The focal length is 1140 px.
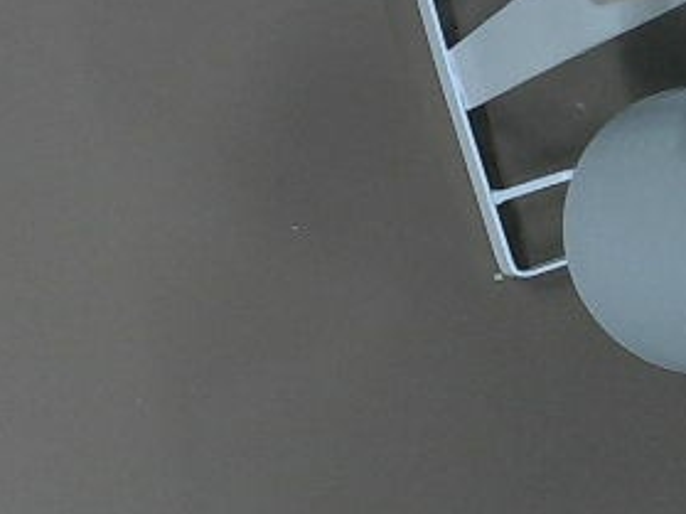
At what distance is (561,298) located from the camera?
1.255 ft

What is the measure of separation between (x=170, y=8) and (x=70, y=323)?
0.106m

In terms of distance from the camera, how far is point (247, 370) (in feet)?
1.212

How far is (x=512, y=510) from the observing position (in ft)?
1.247

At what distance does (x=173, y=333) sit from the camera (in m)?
0.367

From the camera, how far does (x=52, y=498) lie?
361 mm

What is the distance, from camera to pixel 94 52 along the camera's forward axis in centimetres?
36.4

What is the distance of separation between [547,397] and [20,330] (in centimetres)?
17.2

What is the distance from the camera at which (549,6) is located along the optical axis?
0.268 metres

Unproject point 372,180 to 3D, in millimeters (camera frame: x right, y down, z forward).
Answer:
(10, -25, 375)

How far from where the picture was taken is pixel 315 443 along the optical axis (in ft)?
1.221

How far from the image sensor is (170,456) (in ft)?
1.202

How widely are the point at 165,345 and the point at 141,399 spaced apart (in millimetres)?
19

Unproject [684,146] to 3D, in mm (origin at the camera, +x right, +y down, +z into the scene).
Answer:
(76, -25, 255)

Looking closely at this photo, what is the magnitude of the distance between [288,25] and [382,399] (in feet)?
0.413

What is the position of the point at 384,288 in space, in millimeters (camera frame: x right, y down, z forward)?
(14, 10, 375)

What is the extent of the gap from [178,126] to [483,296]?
11.4cm

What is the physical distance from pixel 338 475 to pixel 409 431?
2.7 cm
